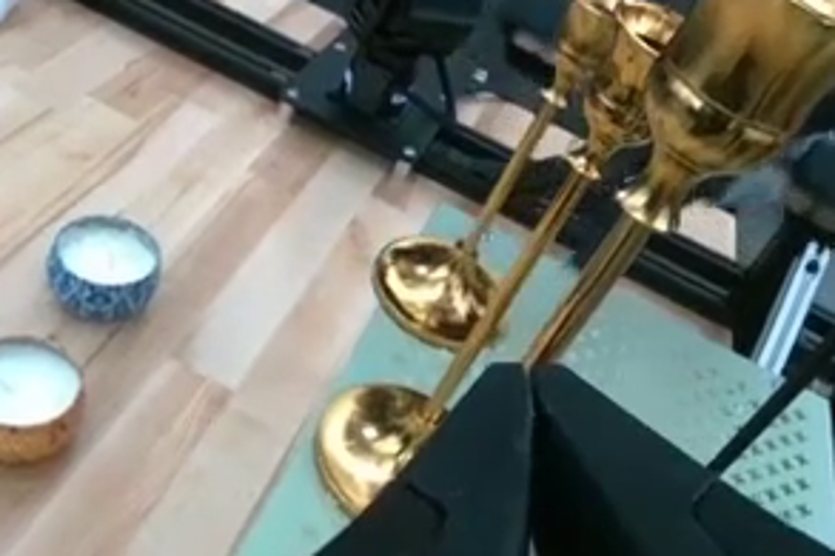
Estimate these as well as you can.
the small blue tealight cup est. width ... 6.5 cm.
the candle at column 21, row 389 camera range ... 47.2 cm.
